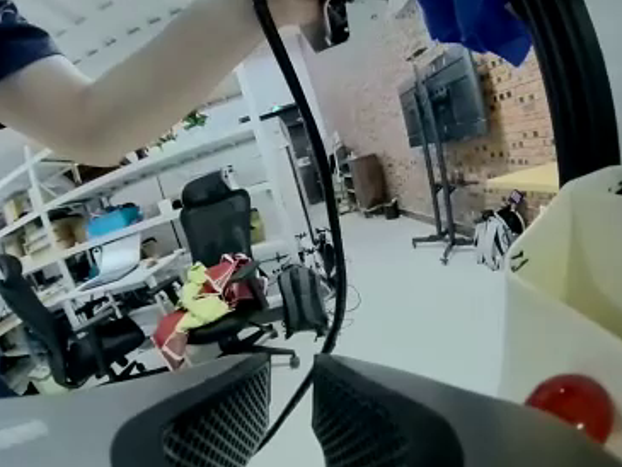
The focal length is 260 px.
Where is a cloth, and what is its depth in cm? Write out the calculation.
Pixel: (210, 294)
Opposite edges: (156, 345), (247, 258)
Apparent size = sqrt((247 - 156)^2 + (345 - 258)^2) = 126 px
Physical size ≈ 65.3 cm
Depth = focal length * physical size / apparent size = 260 * 65.3 / 126 = 134.7 cm
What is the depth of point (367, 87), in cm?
335.7
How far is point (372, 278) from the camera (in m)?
2.091
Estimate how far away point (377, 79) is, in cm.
298.9
